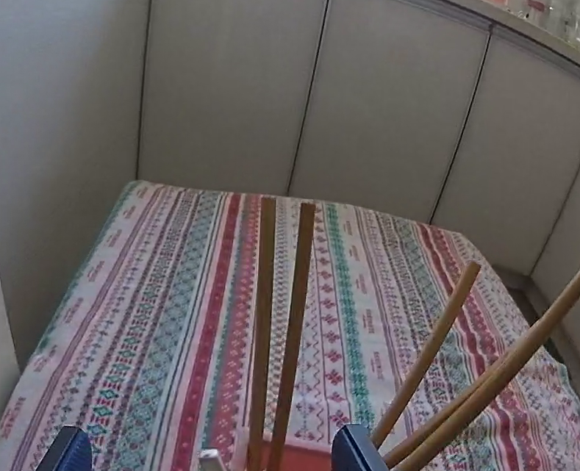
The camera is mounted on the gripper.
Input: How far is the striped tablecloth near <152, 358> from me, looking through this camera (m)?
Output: 0.37 metres
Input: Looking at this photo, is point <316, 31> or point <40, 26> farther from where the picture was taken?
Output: Point <316, 31>
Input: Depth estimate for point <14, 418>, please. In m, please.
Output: 0.28 metres
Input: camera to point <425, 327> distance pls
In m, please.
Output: 0.52 metres
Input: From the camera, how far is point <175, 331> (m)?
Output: 0.41 metres
